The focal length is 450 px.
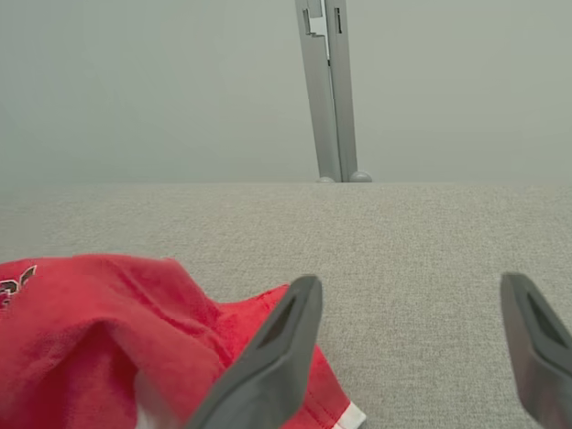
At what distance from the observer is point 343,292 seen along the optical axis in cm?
28.6

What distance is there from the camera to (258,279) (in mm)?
312

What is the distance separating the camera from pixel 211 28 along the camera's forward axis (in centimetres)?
72.1

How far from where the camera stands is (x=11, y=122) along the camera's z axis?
883 millimetres

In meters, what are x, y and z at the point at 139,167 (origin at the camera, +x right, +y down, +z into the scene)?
(-0.243, -0.078, 0.865)

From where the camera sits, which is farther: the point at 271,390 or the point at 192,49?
the point at 192,49

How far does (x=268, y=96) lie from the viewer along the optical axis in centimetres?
74.7

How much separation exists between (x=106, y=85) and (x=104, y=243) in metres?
0.492

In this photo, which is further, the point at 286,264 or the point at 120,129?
the point at 120,129

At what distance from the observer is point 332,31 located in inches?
26.86

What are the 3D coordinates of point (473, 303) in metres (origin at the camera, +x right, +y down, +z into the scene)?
(0.114, 0.055, 0.257)

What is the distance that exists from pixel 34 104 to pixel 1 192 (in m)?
0.368

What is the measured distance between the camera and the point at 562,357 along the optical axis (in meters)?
0.067

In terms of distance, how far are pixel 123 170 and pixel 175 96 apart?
0.178 metres

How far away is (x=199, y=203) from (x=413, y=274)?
0.233 metres

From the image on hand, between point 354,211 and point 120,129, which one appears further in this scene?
point 120,129

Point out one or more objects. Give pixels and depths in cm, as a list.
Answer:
- pale wall [82,43]: 78.3 cm

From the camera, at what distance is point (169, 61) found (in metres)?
0.761
